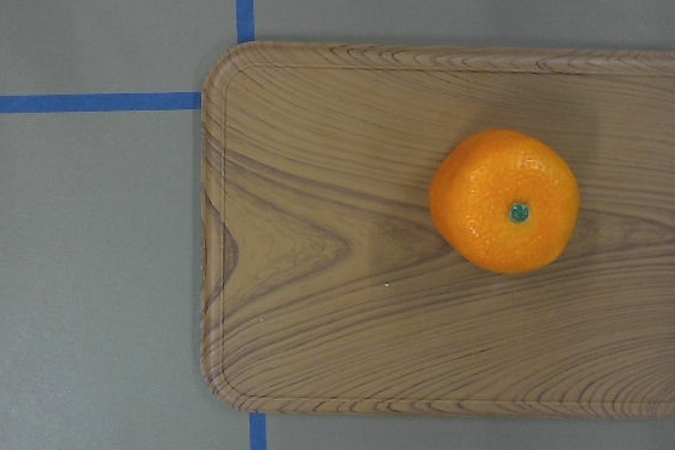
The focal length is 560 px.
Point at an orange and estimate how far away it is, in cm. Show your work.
Location: (504, 192)
Endpoints: (441, 163), (569, 239)
Apparent span = sqrt((569 - 441)^2 + (239 - 163)^2) = 149 px
True span ≈ 7.6 cm
Distance = focal length * true span / apparent span = 560 * 7.6 / 149 = 28.6 cm
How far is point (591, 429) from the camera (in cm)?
34.5
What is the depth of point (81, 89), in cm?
33.0
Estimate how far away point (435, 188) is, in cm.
31.3
